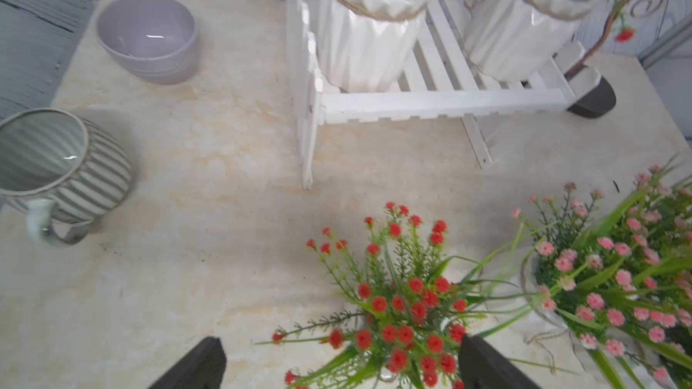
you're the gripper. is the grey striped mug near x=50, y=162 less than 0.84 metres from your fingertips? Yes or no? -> Yes.
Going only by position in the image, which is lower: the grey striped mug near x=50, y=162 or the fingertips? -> The fingertips.
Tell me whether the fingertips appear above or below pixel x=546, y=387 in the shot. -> Above.
